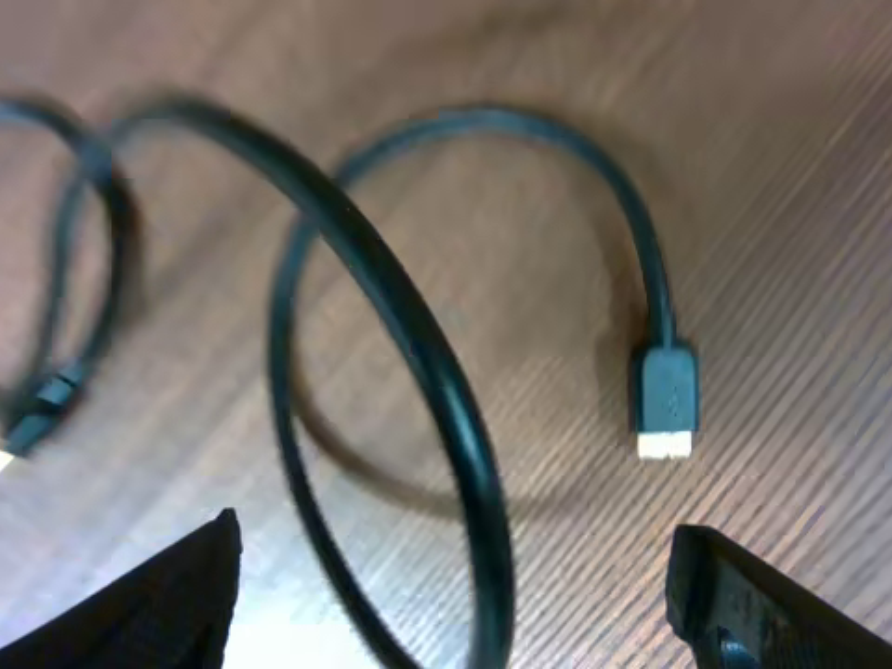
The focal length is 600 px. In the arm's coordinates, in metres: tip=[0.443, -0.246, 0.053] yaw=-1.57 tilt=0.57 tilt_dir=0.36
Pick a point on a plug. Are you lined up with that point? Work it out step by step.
Plug: pixel (664, 374)
Where the gripper would land: (514, 495)
Gap right in the picture ≈ 0.037 m
Gap up in the picture ≈ 0.031 m
Picture right, in the arm's axes = (cos(yaw), sin(yaw)) = (cos(-1.57), sin(-1.57)) = (0.001, -1.000)
Picture up, in the arm's axes = (-sin(yaw), cos(yaw)) = (1.000, 0.001)
Move = gap right × picture right + gap up × picture up = 0.037 × (0.001, -1.000) + 0.031 × (1.000, 0.001) = (0.031, -0.037) m
Goal = tip + move = (0.443, -0.246) + (0.031, -0.037) = (0.474, -0.283) m
Distance to move = √(0.031² + (-0.037)²) = 0.048 m
Lined up (within 0.02 m)? 0.048 ≥ 0.02, so no
